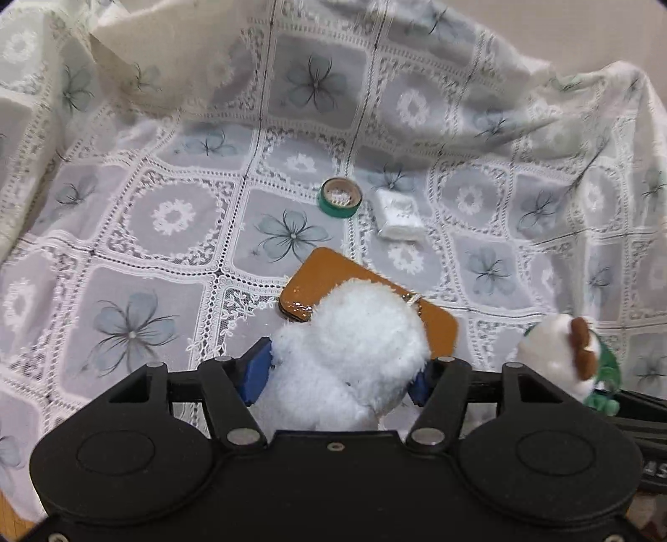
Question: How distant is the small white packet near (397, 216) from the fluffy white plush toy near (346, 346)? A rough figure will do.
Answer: approx. 24 centimetres

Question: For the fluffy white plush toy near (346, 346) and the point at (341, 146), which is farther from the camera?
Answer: the point at (341, 146)

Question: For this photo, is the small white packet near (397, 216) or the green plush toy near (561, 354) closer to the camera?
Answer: the green plush toy

